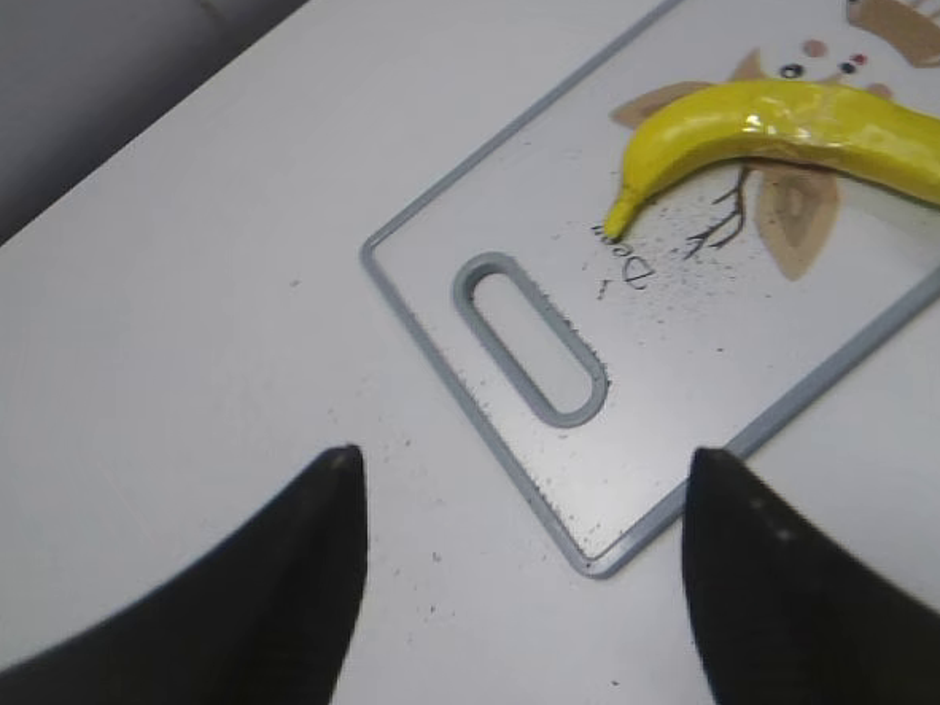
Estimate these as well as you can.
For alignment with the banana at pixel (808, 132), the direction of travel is right.
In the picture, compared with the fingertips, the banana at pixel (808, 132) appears higher.
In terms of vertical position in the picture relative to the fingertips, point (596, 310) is further up.
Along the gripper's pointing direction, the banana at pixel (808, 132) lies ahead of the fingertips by 27.1cm.
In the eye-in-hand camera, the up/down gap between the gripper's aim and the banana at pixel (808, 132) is 1.7cm up.
